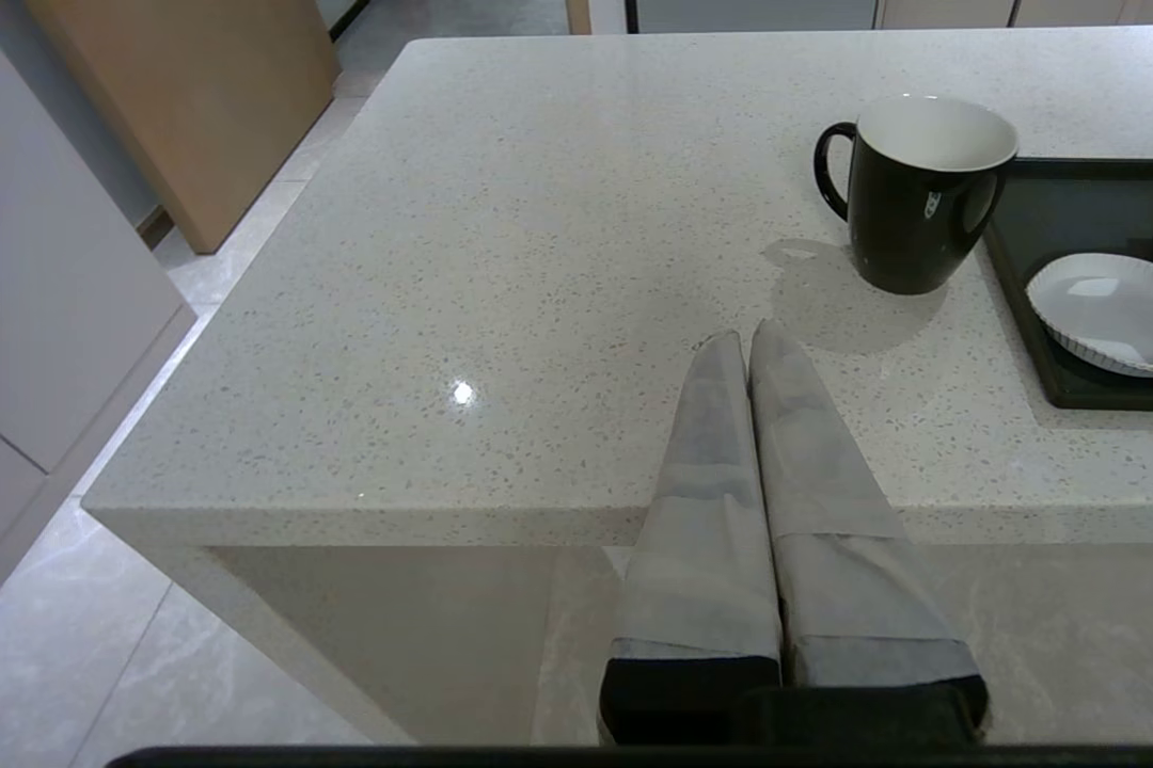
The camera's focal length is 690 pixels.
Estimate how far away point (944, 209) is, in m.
0.383
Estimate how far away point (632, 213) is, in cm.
52.2
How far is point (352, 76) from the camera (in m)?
2.766
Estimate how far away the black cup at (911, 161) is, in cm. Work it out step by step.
True size ≈ 11.6 cm
Endpoints: (859, 272), (942, 97)
Size in the image = √((942 - 859)² + (272 - 97)²) = 194 px
Depth = focal length × true size / size in the image = 690 × 11.6 / 194 = 41.3 cm
